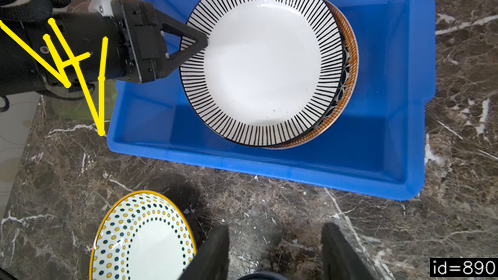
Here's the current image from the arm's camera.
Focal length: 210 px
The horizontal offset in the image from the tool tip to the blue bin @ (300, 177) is 24mm right.
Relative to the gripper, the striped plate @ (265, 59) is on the left.
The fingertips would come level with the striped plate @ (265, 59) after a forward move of 220mm.
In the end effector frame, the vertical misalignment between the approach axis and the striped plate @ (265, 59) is 24mm up.
